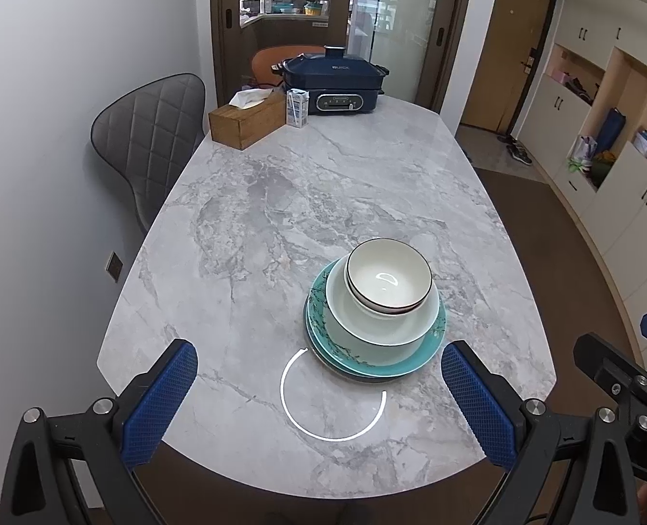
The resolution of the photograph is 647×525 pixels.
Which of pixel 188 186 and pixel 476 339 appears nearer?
pixel 476 339

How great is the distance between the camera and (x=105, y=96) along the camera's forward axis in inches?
29.23

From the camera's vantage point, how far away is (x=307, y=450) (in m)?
0.334

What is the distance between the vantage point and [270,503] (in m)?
0.842

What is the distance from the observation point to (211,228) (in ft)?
1.826

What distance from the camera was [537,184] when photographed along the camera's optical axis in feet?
7.608

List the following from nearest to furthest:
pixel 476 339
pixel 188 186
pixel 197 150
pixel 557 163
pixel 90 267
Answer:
pixel 476 339
pixel 188 186
pixel 197 150
pixel 90 267
pixel 557 163

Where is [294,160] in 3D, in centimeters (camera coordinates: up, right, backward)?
(25.4, -7.2, -71.3)

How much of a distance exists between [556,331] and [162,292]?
1.947 meters

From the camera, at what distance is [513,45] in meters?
2.075

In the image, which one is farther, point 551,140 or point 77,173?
point 551,140

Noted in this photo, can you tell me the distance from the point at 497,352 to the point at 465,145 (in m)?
2.700

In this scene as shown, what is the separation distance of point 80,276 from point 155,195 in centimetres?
40.5

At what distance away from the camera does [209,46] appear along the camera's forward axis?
1.462 meters

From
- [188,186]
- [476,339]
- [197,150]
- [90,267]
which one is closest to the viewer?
[476,339]

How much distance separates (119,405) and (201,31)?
2129 millimetres

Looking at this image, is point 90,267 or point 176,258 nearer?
point 176,258

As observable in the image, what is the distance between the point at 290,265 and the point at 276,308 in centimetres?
8.6

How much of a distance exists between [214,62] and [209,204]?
1.625m

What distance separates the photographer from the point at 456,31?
4.590ft

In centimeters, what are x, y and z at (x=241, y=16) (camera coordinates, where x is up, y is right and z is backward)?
(161.2, -53.4, -139.4)

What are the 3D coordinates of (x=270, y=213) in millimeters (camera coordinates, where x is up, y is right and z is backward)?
(99, -107, -591)

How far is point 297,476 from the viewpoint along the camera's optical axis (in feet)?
1.017
